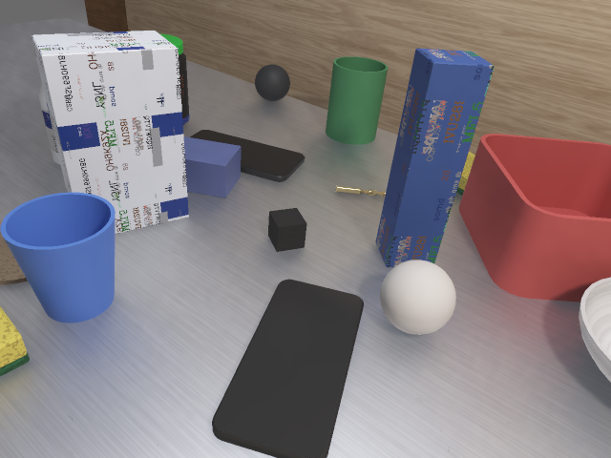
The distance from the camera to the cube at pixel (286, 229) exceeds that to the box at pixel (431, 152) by 59 mm.
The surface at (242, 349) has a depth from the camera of 343 mm.
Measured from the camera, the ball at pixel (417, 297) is 337 mm away.
